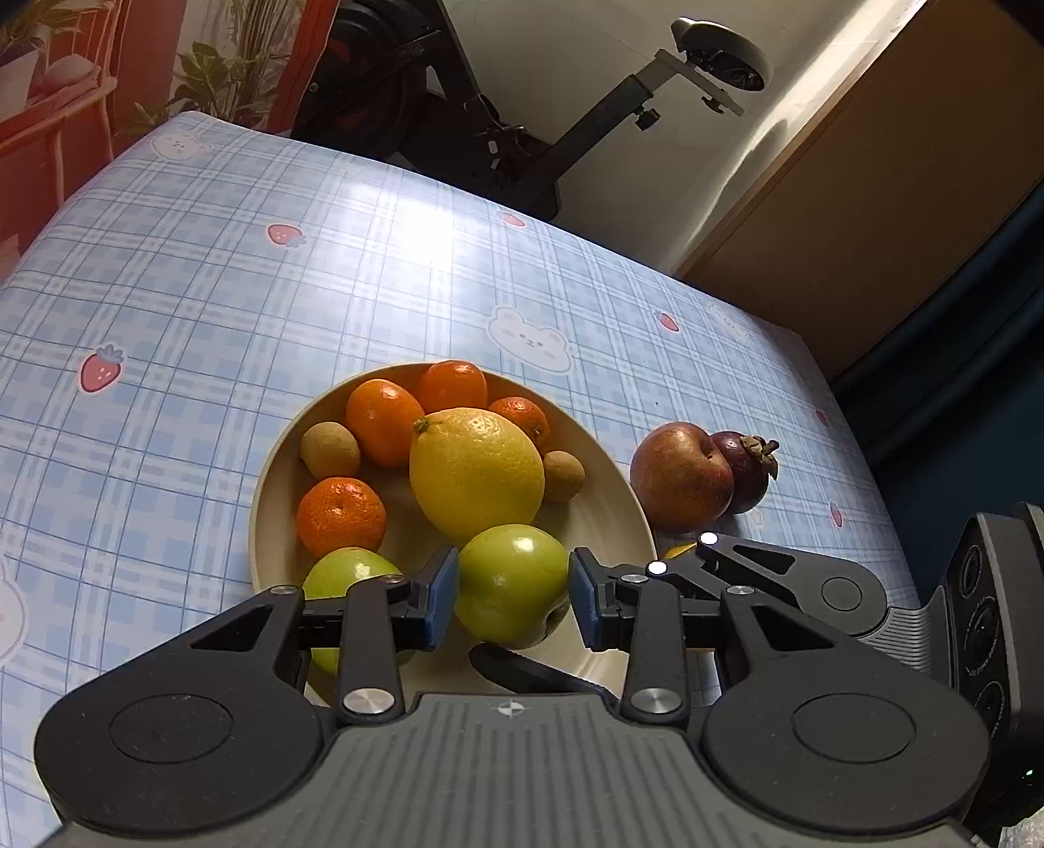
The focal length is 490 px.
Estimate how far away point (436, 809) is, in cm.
4.3
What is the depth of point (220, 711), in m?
0.052
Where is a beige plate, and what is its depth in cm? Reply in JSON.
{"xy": [607, 516], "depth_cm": 27.1}
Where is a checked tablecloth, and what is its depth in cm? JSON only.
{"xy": [196, 294], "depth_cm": 23.0}
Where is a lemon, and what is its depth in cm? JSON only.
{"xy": [477, 477], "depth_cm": 19.1}
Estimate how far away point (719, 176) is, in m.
0.857
